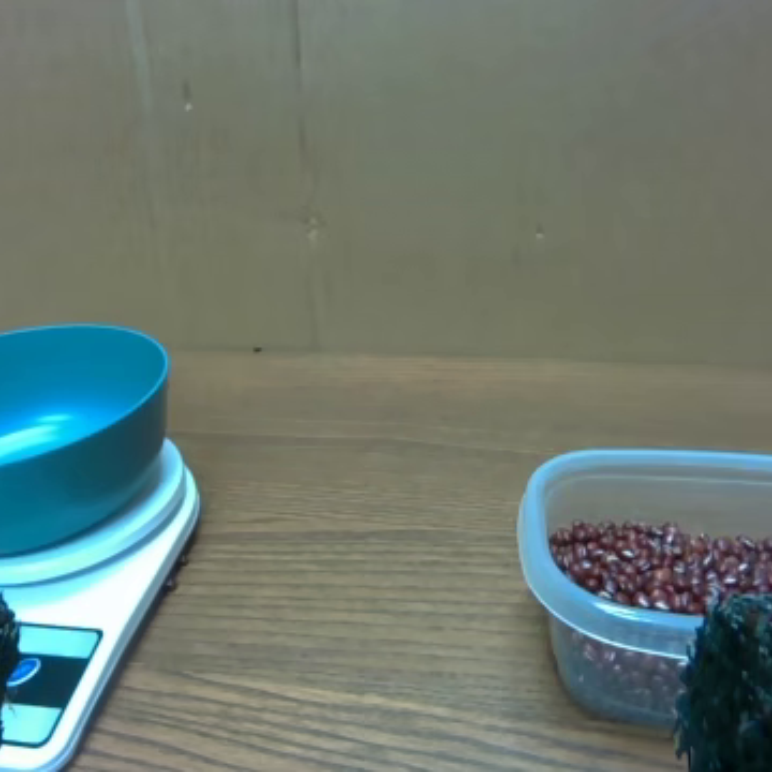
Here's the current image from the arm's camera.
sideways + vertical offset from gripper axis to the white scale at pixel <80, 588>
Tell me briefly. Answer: It's 13.8cm left and 16.3cm down.
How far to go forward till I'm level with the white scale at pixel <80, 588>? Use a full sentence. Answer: For the fingertips to be even with the white scale at pixel <80, 588>, the arm must advance 19.6cm.
